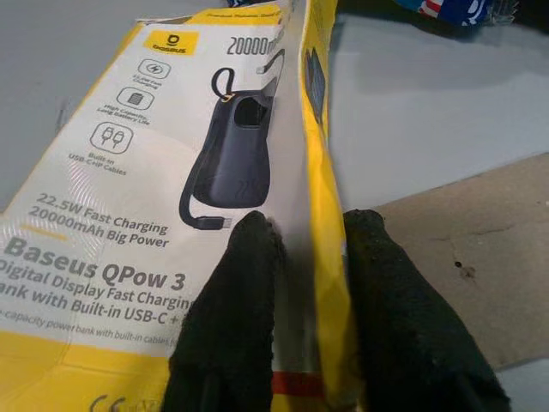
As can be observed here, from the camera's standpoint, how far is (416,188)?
122mm

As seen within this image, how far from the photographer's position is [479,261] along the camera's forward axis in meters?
0.103

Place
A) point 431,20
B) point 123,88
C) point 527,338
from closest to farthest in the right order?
point 527,338, point 123,88, point 431,20

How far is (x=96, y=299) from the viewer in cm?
9.7

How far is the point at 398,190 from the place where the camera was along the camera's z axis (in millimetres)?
122

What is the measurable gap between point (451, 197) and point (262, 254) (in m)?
0.075

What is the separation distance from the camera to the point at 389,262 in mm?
70

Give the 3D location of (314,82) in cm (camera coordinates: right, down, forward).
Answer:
(1.3, -4.1, 11.7)

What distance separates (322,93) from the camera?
0.411 ft

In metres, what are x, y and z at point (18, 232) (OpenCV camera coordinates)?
(-0.071, 0.007, 0.096)

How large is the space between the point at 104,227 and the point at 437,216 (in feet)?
0.344

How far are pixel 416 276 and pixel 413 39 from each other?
143 millimetres

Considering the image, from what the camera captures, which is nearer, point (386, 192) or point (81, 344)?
point (81, 344)

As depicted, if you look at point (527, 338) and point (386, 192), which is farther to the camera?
point (386, 192)

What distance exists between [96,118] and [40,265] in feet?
0.190

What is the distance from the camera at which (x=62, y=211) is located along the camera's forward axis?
0.106 m

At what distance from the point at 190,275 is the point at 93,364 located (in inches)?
1.27

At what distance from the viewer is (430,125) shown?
0.138 metres

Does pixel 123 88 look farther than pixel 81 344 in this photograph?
Yes

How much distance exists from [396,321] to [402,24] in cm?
16.5

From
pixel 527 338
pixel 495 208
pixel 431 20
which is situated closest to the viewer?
pixel 527 338

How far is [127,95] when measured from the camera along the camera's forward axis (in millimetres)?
135

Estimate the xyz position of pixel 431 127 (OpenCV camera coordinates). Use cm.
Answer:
(6.1, -3.1, 13.7)
